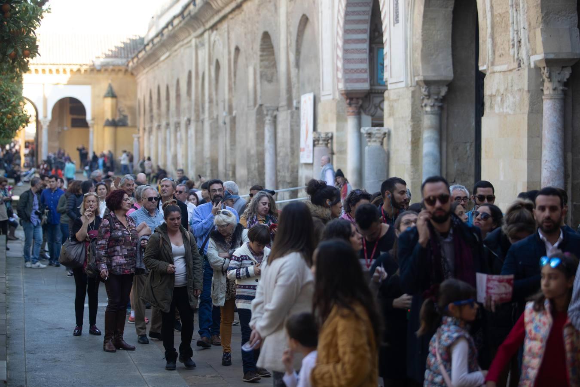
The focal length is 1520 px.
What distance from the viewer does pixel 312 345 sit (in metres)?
7.00

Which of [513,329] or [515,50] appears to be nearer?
[513,329]

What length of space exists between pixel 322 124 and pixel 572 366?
23090 millimetres

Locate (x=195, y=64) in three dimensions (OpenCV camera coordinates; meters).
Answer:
(-3.57, -4.88, 57.60)

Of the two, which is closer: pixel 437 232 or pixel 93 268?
pixel 437 232

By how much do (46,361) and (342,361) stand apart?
7842 mm

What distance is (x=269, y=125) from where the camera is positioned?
127 feet

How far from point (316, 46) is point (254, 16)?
882 cm

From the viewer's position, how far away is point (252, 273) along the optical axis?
12.0 meters

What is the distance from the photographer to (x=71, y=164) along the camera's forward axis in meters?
64.6

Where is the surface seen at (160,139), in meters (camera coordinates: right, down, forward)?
(-6.56, -2.74, 77.38)

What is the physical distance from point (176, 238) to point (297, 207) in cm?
548

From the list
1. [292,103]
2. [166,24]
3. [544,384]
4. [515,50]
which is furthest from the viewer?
[166,24]

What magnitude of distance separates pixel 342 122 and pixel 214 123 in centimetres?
2524

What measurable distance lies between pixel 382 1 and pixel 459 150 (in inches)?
130

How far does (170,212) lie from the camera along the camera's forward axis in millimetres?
13310

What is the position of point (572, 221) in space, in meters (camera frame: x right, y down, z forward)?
(3.13, 0.31, 16.85)

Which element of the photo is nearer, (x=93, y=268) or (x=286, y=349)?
(x=286, y=349)

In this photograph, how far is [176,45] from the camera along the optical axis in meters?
65.7

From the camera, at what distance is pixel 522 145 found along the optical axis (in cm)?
1639

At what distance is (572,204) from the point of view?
16.7m

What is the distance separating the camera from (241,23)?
144 ft

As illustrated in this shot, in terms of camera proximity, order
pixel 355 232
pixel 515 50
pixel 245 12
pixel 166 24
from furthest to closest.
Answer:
pixel 166 24 > pixel 245 12 > pixel 515 50 > pixel 355 232
